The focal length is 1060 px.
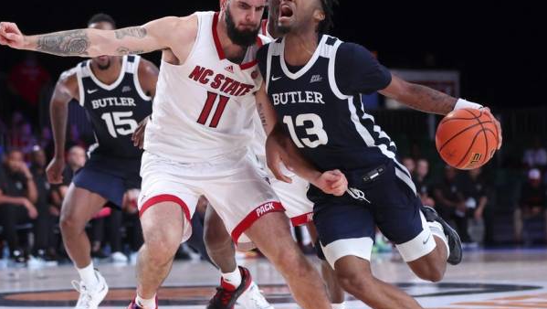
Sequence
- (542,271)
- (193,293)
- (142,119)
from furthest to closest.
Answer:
(542,271), (193,293), (142,119)

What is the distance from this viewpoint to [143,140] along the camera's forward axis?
5.81 m

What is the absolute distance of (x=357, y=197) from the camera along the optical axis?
16.3 feet

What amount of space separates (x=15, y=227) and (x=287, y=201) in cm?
875

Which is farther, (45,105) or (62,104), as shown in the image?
(45,105)

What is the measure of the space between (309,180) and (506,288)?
4.64 metres

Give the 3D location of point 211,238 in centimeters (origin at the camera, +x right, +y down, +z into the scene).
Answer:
(-37, 50, 630)

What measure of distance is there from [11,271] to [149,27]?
8.48m

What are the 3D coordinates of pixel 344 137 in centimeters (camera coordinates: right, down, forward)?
(33, -8, 496)

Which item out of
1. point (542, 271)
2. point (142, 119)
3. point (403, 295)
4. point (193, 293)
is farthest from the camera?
point (542, 271)

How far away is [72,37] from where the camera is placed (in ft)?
15.8

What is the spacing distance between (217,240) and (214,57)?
150 cm

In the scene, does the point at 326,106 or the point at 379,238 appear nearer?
the point at 326,106

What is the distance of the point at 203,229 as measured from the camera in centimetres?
694

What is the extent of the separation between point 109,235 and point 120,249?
26cm

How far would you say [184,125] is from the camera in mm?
5356

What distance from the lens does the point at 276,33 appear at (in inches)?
214

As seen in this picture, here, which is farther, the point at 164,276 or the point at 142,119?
the point at 142,119

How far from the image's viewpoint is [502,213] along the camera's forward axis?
20.4 m

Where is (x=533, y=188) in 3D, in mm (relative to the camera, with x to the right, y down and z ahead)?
(4713, 620, 19153)

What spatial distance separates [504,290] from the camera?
29.1 feet

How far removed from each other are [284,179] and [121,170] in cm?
229

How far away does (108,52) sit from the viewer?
16.2 feet
